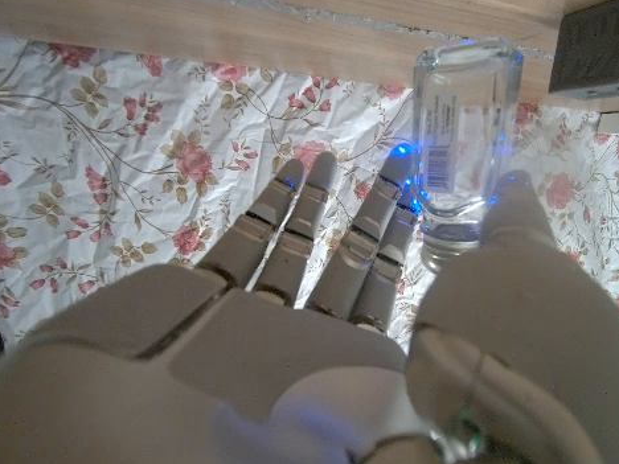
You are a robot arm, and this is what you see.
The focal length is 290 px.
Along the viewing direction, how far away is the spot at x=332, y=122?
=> It's about 54.8 cm away.
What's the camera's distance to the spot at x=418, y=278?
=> Around 64.3 cm.
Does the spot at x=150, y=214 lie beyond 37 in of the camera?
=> no
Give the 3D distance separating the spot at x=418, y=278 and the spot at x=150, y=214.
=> My estimate is 54.0 cm.
